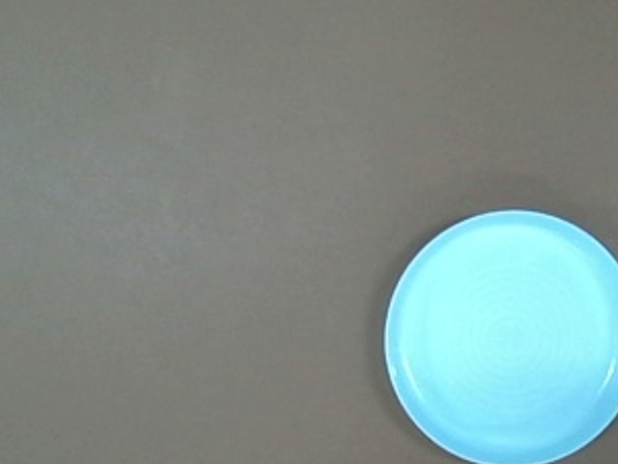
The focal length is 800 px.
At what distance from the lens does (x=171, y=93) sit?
1.986 feet

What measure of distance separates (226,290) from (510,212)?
0.212 meters

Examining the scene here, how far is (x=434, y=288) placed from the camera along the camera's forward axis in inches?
22.47

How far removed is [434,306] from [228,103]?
208 millimetres

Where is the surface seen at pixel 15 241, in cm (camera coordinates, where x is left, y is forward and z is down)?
(20.7, 60.8, 0.9)

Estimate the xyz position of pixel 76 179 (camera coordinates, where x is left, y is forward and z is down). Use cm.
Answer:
(16.3, 60.7, -3.5)

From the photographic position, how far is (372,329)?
581 mm

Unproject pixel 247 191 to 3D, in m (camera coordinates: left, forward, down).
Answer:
(0.042, 0.595, -0.028)

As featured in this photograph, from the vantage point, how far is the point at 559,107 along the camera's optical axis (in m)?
0.580

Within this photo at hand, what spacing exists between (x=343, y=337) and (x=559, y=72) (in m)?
0.251

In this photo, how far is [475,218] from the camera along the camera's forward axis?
0.561 meters

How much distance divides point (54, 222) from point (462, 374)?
1.029 feet

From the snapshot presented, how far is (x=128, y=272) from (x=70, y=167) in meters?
0.085

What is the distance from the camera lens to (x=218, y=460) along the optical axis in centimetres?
58.4

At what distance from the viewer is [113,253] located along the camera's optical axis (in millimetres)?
601

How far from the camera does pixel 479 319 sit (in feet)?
1.862

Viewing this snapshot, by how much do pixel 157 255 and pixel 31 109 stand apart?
13.5cm

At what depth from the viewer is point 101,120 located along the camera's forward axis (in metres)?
0.608
